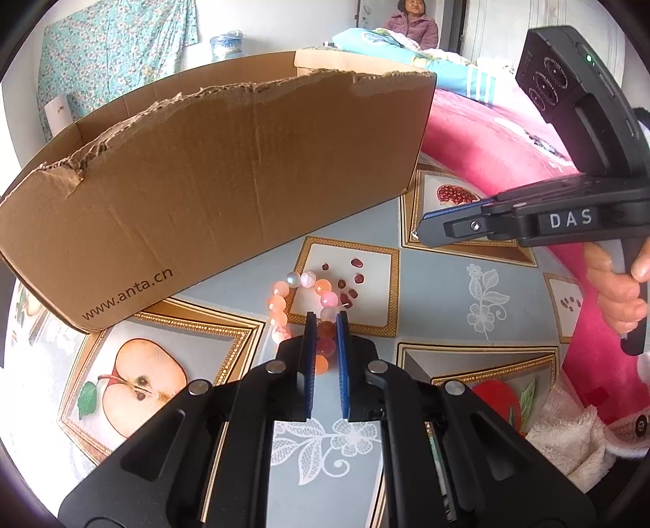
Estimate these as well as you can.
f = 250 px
closer one? the surface at 414,199 / the surface at 196,302
Format: JSON
=> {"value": "surface at 196,302"}
Out of the surface at 137,296 and the surface at 204,150, which is closer in? Format: JSON
=> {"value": "surface at 204,150"}
Depth-wise, the surface at 313,109 or the surface at 369,377: which comes first? Format: JSON
=> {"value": "surface at 369,377"}
Estimate the distance from the camera to the surface at 444,100. [millimetres] Format: JSON
=> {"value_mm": 407}
Calculate the distance from the surface at 137,296 to the surface at 313,109. [millimetres] Format: JSON
=> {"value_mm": 154}
